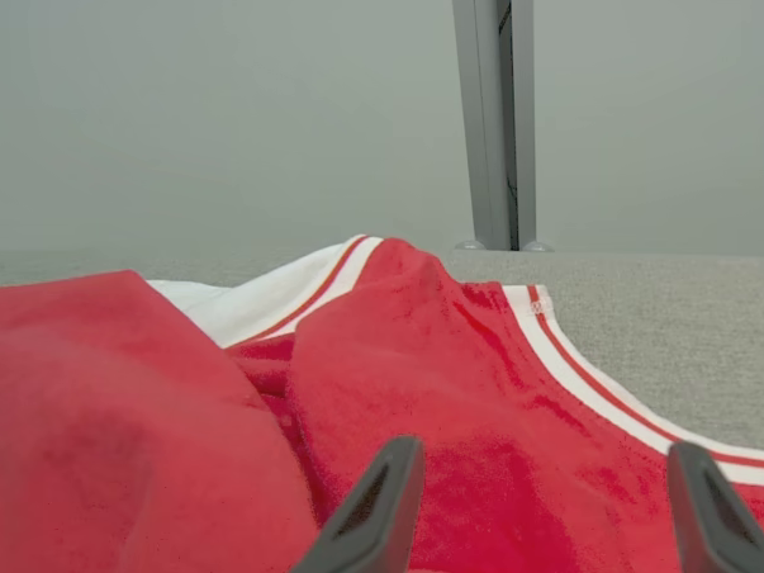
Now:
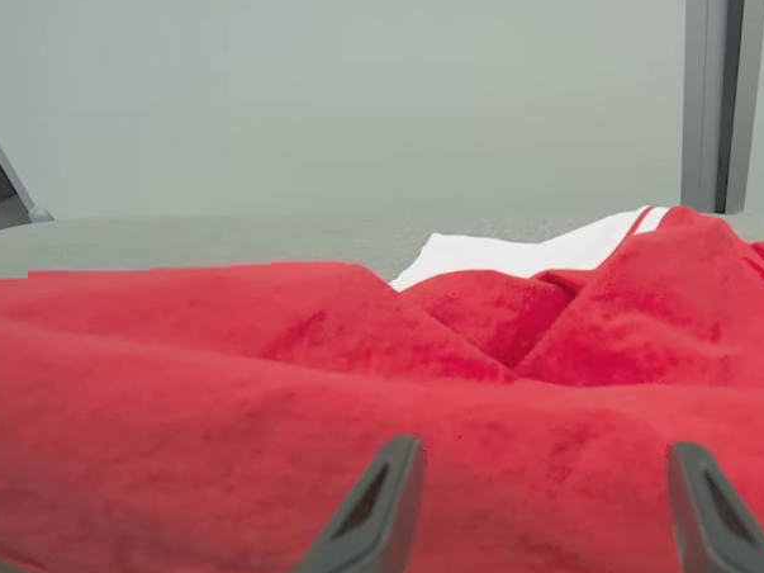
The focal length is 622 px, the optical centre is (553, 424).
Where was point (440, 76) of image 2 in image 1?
[203, 96]
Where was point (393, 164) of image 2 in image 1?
[162, 189]
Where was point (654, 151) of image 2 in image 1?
[441, 178]
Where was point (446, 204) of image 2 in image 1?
[227, 232]
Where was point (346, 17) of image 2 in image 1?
[90, 29]
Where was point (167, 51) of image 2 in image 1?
out of view
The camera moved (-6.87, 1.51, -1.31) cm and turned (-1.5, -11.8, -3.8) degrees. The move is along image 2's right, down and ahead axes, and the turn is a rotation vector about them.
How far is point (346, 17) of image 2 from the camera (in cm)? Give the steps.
Same point in image 1: (90, 29)
Lens distortion: too large to triangulate
Depth by eye ≈ 62.3 cm
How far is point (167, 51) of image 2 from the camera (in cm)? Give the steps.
Same point in image 1: out of view, so can't triangulate
Depth by eye ≈ 70.6 cm
